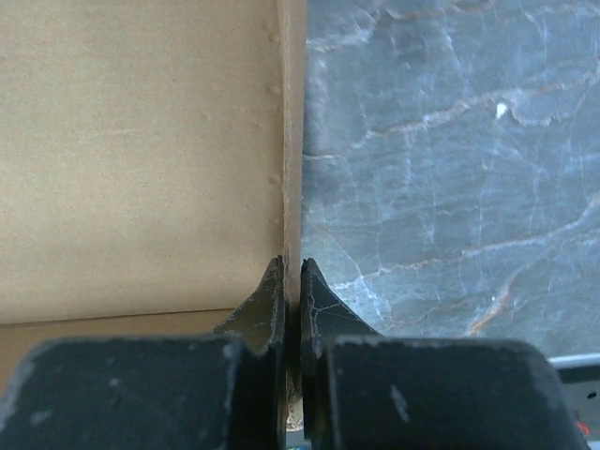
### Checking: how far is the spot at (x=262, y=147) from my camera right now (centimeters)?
13.9 cm

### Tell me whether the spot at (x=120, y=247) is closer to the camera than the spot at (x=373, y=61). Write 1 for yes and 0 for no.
0

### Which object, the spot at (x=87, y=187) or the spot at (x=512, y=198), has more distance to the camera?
the spot at (x=512, y=198)

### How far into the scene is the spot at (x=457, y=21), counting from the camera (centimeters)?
12.7 cm

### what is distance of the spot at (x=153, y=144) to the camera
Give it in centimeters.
13.4 cm

